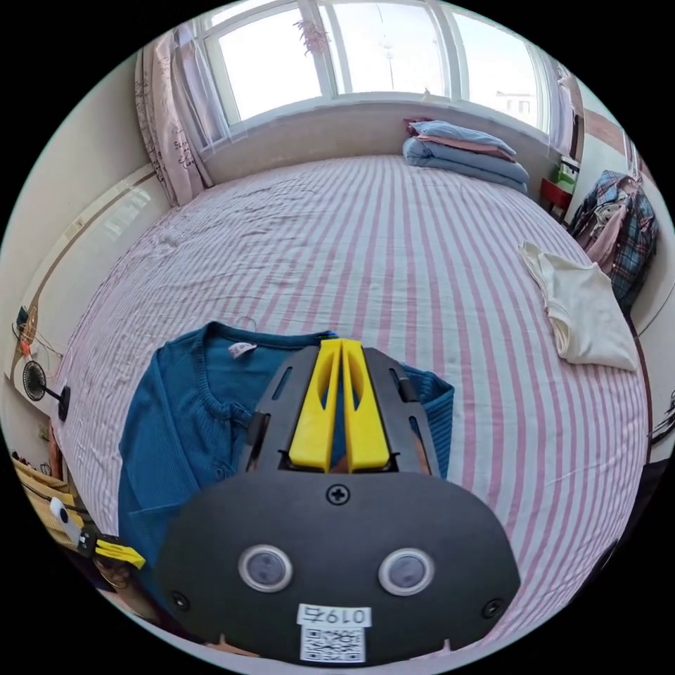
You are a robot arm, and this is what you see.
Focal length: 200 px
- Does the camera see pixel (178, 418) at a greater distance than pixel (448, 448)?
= Yes.
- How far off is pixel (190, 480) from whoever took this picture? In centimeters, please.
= 24.2
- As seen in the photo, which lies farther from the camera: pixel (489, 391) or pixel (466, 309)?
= pixel (466, 309)
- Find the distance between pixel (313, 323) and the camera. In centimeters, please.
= 39.3
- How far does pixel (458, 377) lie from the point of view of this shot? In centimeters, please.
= 29.5
